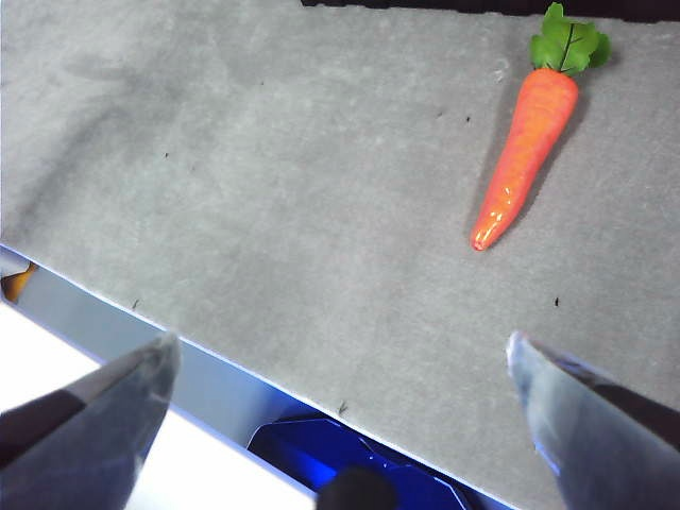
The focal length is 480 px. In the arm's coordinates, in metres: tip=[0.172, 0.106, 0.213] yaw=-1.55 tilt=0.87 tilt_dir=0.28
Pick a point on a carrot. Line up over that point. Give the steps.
Carrot: pixel (570, 47)
Where the gripper would land: (438, 428)
Offset right in the picture: about 0.117 m
Offset up in the picture: about 0.245 m
Picture right, in the arm's axes = (cos(yaw), sin(yaw)) = (cos(-1.55), sin(-1.55)) = (0.021, -1.000)
Picture up, in the arm's axes = (-sin(yaw), cos(yaw)) = (1.000, 0.021)
Move = offset right * picture right + offset up * picture up = 0.117 * (0.021, -1.000) + 0.245 * (1.000, 0.021) = (0.247, -0.112) m
New position = tip + move = (0.172, 0.106) + (0.247, -0.112) = (0.419, -0.006) m
Length of the move = sqrt(0.247^2 + (-0.112)^2) = 0.271 m
Lined up before the move (within 0.02 m)? 0.271 >= 0.02, so no
